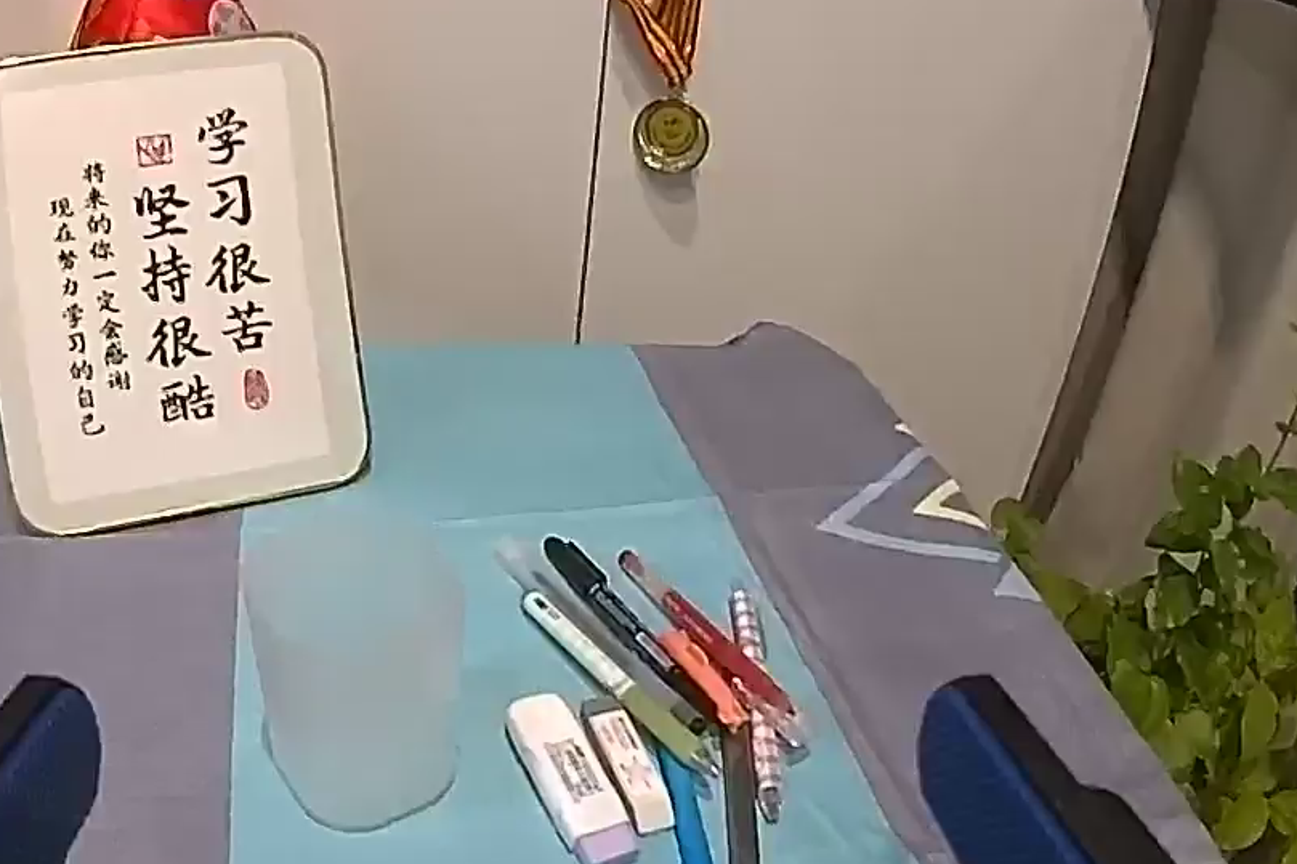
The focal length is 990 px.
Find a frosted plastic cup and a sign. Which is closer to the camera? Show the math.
Frosted plastic cup: pixel (351, 598), depth: about 34.3 cm
Sign: pixel (156, 193), depth: about 46.6 cm
Compare the depths: 34.3 < 46.6
Answer: frosted plastic cup
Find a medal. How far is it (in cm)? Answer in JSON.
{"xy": [672, 135], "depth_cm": 77.2}
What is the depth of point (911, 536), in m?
0.513
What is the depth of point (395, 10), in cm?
71.3
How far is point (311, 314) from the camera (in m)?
0.505
